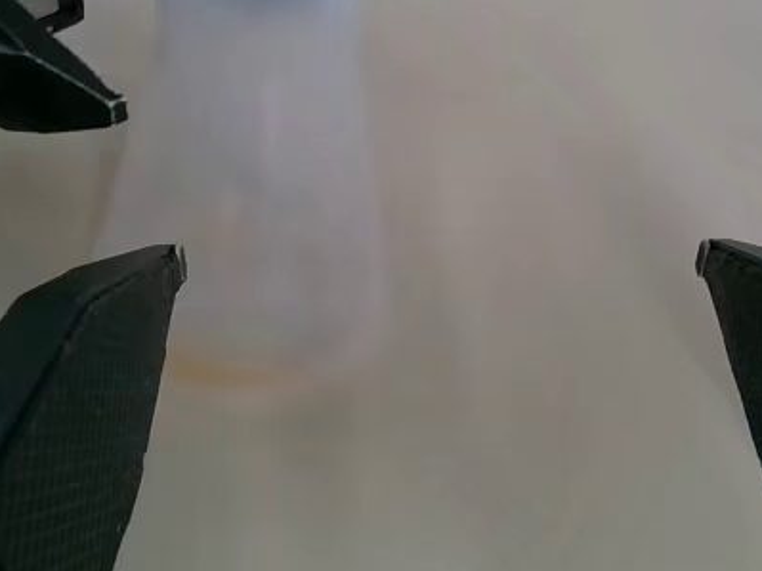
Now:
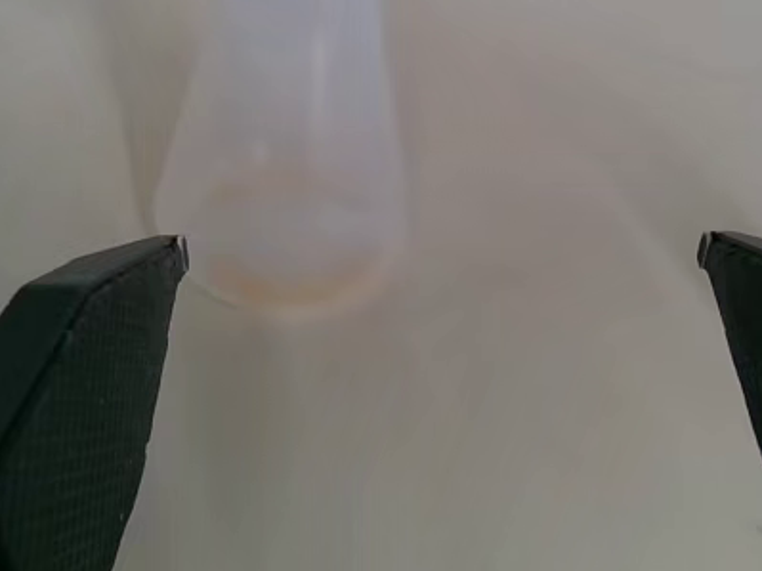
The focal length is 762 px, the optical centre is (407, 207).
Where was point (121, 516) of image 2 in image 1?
on the gripper
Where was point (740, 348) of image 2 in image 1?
on the gripper
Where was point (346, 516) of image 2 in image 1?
out of view
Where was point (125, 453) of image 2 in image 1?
on the gripper
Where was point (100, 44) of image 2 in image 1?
hidden
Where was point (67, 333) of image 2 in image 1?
on the gripper
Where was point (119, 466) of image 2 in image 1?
on the gripper
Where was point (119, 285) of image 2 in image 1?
on the gripper
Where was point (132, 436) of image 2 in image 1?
on the gripper
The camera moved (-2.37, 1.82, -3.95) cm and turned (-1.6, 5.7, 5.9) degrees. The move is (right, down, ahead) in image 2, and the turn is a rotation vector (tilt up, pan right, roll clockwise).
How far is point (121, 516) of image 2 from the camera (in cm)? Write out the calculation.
In image 1: it moves with the camera, so can't triangulate
Depth by eye ≈ 7.8 cm
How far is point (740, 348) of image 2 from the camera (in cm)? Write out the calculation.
In image 1: it moves with the camera, so can't triangulate
Depth by eye ≈ 9.3 cm
